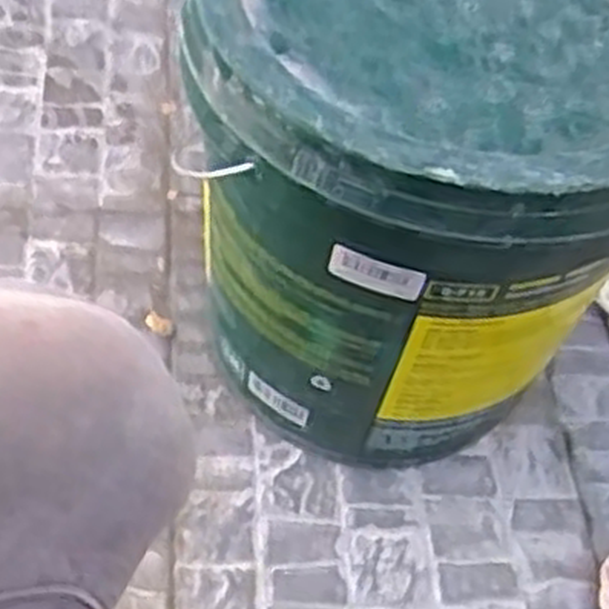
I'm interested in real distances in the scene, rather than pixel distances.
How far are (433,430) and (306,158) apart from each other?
0.908 feet

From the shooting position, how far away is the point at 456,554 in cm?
72.3

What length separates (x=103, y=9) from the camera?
40.15 inches

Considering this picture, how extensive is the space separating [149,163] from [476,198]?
49.6 cm

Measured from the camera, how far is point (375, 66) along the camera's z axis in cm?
53.3

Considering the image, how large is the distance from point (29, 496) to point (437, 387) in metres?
0.333

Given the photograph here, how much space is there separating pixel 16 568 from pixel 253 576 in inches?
13.78

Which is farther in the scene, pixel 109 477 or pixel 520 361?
pixel 520 361

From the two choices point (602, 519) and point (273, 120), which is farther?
point (602, 519)

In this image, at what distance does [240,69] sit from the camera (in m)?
0.503

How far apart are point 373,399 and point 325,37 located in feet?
0.773

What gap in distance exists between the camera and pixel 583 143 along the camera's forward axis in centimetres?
50.8

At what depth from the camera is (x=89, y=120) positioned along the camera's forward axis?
0.950 meters

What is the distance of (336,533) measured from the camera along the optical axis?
70.8 cm

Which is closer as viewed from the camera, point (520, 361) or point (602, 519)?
point (520, 361)

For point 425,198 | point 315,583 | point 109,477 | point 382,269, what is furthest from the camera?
point 315,583

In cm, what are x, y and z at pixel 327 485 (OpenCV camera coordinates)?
(1.6, 13.3, 73.5)

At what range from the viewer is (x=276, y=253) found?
58.4 cm

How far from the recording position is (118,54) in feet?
3.281

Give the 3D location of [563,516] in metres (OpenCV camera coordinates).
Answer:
(0.189, 0.156, 0.751)

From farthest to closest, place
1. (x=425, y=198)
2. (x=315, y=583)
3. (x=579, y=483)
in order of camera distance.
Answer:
1. (x=579, y=483)
2. (x=315, y=583)
3. (x=425, y=198)

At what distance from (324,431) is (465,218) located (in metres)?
0.279

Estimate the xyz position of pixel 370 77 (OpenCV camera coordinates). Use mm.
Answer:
(33, -117, 528)
